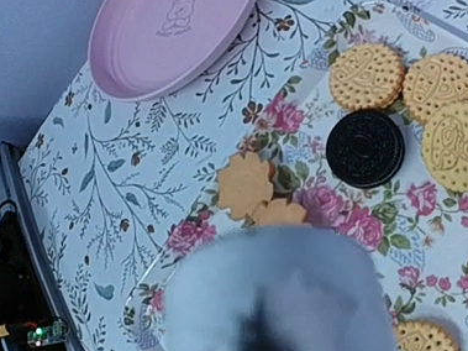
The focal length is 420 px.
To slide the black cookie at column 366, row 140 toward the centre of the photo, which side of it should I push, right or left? right
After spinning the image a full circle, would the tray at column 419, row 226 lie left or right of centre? right
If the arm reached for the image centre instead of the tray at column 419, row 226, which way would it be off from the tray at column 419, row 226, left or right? left
